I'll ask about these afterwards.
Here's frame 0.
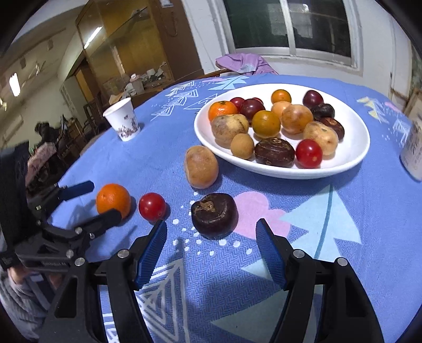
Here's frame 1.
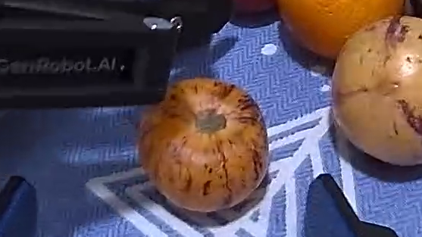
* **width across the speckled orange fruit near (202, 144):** 3.7 cm
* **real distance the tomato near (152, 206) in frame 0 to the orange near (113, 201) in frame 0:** 5.0 cm
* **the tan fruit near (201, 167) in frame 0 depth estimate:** 15.2 cm
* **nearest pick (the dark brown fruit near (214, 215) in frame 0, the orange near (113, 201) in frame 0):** the dark brown fruit
